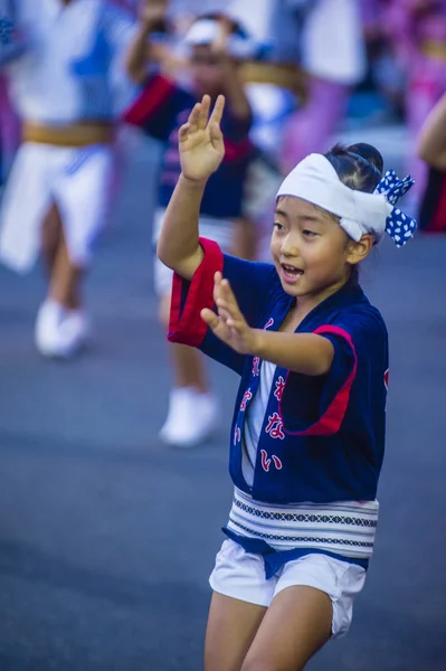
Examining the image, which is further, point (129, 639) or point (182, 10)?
point (182, 10)

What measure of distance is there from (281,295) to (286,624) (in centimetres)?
83

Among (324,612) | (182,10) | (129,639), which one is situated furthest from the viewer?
(182,10)

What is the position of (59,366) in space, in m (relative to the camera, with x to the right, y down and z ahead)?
(-0.83, 0.16, 12.70)

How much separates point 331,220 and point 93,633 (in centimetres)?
229

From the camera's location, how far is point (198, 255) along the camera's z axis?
522 centimetres

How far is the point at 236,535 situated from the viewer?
5.19 meters

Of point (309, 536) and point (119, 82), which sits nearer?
point (309, 536)

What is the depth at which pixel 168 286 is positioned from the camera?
9.91 meters

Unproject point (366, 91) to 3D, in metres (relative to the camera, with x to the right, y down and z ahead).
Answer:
(2.08, -3.54, 36.41)

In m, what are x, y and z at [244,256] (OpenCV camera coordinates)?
(0.10, -0.36, 11.39)

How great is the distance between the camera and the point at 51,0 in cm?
1298

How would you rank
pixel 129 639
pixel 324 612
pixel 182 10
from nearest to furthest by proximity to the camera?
pixel 324 612 → pixel 129 639 → pixel 182 10

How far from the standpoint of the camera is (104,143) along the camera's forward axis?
43.2 ft

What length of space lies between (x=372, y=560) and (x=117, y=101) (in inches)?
225

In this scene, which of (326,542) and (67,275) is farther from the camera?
(67,275)

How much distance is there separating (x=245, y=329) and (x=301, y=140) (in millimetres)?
12301

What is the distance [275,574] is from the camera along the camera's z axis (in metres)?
5.00

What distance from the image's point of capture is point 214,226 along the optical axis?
10000 millimetres

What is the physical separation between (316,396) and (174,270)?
62 centimetres

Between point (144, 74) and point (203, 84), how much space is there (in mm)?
650

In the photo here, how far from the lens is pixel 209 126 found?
200 inches

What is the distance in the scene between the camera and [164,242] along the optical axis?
5141 millimetres
